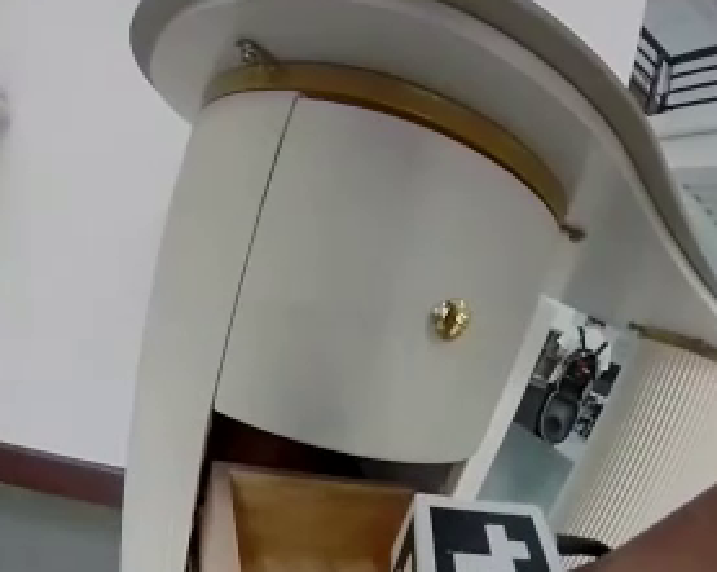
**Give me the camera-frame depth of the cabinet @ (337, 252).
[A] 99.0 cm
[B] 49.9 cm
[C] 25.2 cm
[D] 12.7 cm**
[C]

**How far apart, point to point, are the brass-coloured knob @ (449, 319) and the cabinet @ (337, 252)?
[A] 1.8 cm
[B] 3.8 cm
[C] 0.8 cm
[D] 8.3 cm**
[D]

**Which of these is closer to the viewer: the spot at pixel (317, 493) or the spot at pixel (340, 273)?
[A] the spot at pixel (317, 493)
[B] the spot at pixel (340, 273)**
[B]

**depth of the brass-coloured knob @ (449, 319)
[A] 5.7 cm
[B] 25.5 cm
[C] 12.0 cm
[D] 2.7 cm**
[B]

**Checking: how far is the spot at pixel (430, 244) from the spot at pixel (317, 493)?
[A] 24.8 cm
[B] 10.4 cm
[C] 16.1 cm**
[A]

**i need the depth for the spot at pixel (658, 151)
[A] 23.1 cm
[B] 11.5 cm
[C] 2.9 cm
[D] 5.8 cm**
[A]

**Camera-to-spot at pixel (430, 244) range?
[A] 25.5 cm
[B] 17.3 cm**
[A]

